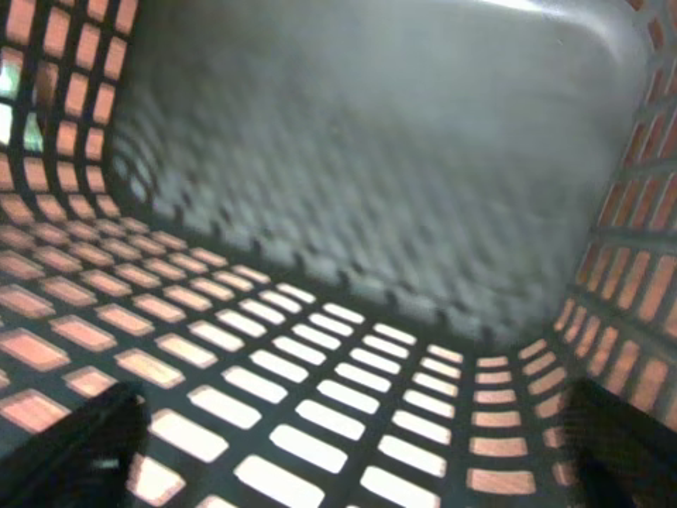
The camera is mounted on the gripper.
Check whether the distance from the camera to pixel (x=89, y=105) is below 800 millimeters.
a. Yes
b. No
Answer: a. Yes
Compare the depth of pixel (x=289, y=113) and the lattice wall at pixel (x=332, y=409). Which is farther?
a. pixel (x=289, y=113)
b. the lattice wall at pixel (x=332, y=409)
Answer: a. pixel (x=289, y=113)
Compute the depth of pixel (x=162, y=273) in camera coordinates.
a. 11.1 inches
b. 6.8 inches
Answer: a. 11.1 inches
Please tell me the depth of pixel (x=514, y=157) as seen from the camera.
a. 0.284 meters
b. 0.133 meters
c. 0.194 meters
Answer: a. 0.284 meters
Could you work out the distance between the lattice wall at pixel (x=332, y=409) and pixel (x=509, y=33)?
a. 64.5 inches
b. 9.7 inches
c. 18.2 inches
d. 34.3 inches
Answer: b. 9.7 inches
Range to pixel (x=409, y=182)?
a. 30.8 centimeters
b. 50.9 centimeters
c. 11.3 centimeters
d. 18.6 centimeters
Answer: a. 30.8 centimeters
